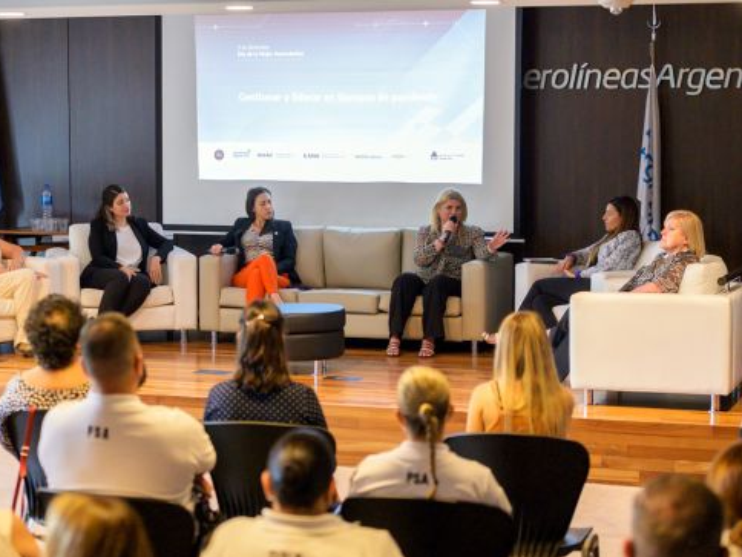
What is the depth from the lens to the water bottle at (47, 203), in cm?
1158.6
